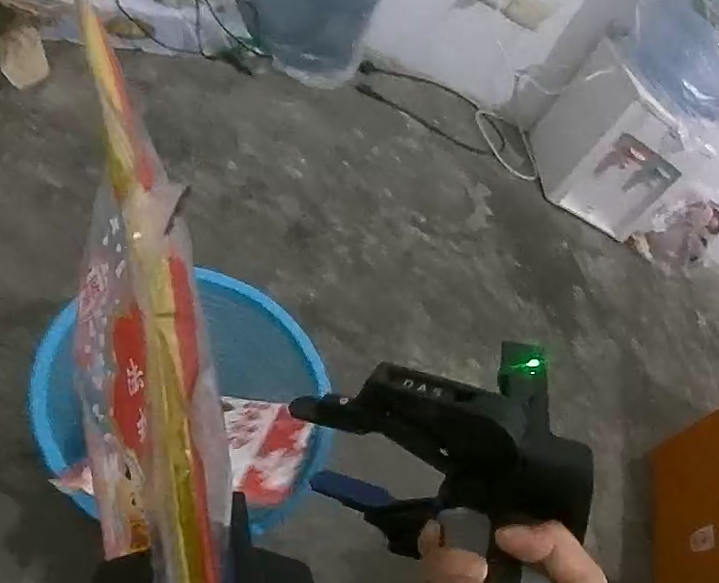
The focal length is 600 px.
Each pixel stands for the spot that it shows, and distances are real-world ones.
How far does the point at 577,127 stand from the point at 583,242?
0.255 m

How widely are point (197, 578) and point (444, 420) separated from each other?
0.211 metres

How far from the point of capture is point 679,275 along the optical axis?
58.42 inches

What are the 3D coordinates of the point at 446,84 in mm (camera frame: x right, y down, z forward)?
(235, -510, 1409)

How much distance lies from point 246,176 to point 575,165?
746 millimetres

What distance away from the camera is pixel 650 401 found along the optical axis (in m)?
1.117

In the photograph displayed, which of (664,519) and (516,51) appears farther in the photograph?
(516,51)

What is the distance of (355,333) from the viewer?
85.0 centimetres

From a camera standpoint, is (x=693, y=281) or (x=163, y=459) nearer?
(x=163, y=459)

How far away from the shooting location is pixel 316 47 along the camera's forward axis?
1134 mm

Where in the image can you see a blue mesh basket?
(57,371)

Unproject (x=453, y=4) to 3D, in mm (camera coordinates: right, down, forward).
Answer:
(245, -647, 1232)

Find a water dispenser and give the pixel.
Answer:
(655,120)

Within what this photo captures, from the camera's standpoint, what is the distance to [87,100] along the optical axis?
890mm

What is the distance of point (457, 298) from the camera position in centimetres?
98.9

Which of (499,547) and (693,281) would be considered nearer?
(499,547)

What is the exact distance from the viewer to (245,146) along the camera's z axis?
972 millimetres

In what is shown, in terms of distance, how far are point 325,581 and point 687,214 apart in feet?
4.199

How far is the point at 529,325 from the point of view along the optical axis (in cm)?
103.9

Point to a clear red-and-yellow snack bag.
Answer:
(153, 382)
